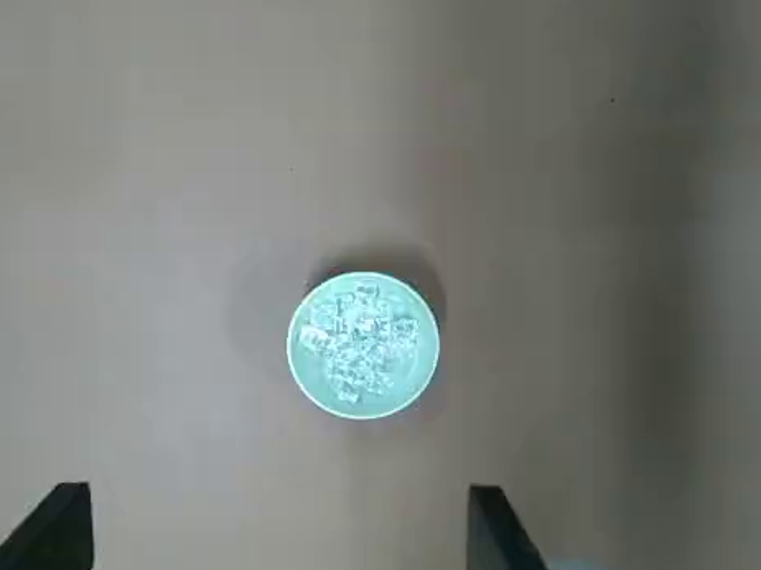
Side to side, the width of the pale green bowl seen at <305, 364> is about fourteen centimetres.
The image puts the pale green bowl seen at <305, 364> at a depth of sixty centimetres.
